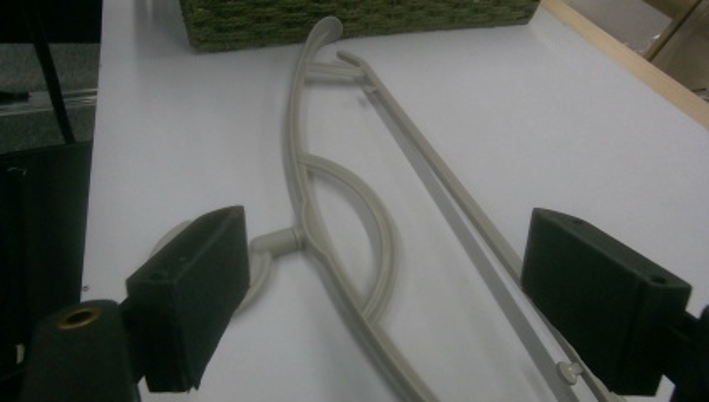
<question>Which is closer: the surface at (258, 143), the surface at (646, 82)?</question>
<answer>The surface at (258, 143).</answer>
<question>the depth at the surface at (459, 210)? Report lengths in inches.</question>
<answer>Approx. 9.6 inches.</answer>
<question>how far between the surface at (683, 272) and the surface at (258, 143)
Report lengths in inches.</question>
<answer>Approx. 11.5 inches.</answer>
<question>What's the depth to the surface at (258, 253)? Report lengths in inches.</question>
<answer>Approx. 8.0 inches.</answer>
<question>Is it the surface at (683, 272) or the surface at (425, 355) that's closer to the camera?</question>
<answer>The surface at (425, 355).</answer>
<question>camera to the surface at (385, 180) distance pls
Report lengths in inches.</question>
<answer>Approx. 9.9 inches.</answer>
<question>Let me check the distance from the surface at (258, 253) to the surface at (385, 180). Report lengths in inches.</question>
<answer>Approx. 3.9 inches.</answer>
<question>Distance from the surface at (425, 355) to the surface at (646, 82)? Report lengths in inches.</question>
<answer>Approx. 16.3 inches.</answer>
